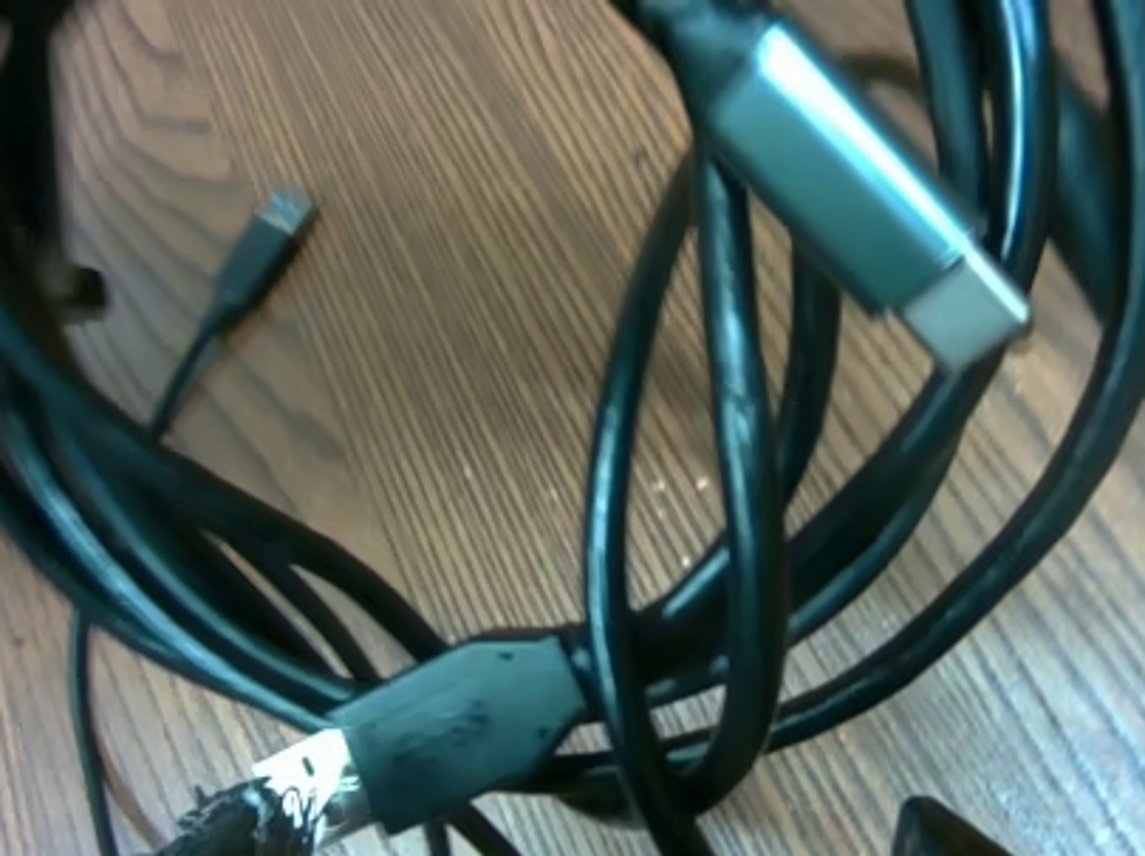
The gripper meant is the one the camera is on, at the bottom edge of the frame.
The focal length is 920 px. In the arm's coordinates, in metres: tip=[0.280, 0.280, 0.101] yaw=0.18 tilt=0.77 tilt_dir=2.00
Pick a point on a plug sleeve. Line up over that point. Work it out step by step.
Plug sleeve: at (465, 718)
Where the gripper would land: (729, 821)
Error right in the image ~ -0.014 m
Error up in the image ~ 0.012 m
Image right, in the arm's axes = (cos(yaw), sin(yaw)) = (cos(0.18), sin(0.18)) = (0.984, 0.179)
Image up, in the arm's axes = (-sin(yaw), cos(yaw)) = (-0.179, 0.984)
Move = error right * image right + error up * image up = -0.014 * (0.984, 0.179) + 0.012 * (-0.179, 0.984) = (-0.016, 0.009) m
New position = tip + move = (0.280, 0.280) + (-0.016, 0.009) = (0.264, 0.289) m
Distance to move = sqrt((-0.016)**2 + 0.009**2) = 0.018 m
Lined up to begin with (within 0.02 m)? 0.018 < 0.02, so yes
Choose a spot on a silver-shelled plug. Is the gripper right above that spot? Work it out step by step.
Silver-shelled plug: at (872, 196)
Where the gripper would land: (729, 821)
Error right in the image ~ 0.030 m
Error up in the image ~ 0.045 m
Image right, in the arm's axes = (cos(yaw), sin(yaw)) = (cos(0.18), sin(0.18)) = (0.984, 0.179)
Image up, in the arm's axes = (-sin(yaw), cos(yaw)) = (-0.179, 0.984)
Move = error right * image right + error up * image up = 0.030 * (0.984, 0.179) + 0.045 * (-0.179, 0.984) = (0.021, 0.050) m
New position = tip + move = (0.280, 0.280) + (0.021, 0.050) = (0.301, 0.330) m
Distance to move = sqrt(0.021**2 + 0.050**2) = 0.054 m
Lined up (within 0.02 m)? 0.054 >= 0.02, so no
